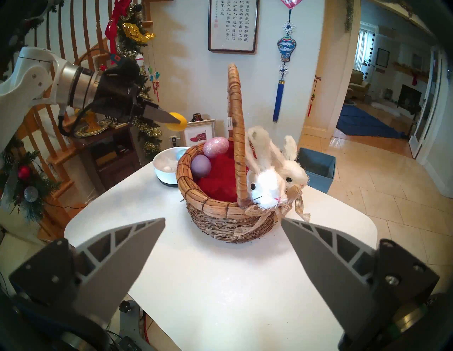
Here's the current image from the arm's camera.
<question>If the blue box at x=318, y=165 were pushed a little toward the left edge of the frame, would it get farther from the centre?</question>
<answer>no</answer>
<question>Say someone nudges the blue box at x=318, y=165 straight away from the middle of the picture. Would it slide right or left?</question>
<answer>right</answer>
